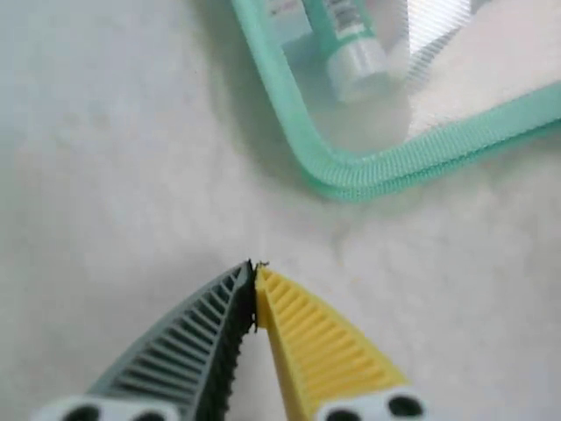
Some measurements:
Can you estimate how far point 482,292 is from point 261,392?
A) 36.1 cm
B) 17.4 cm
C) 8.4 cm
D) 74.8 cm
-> C)
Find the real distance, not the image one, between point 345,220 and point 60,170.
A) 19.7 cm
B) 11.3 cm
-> B)
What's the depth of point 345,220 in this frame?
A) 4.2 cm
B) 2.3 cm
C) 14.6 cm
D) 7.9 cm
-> C)
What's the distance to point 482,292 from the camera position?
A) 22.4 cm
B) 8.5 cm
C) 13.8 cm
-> C)
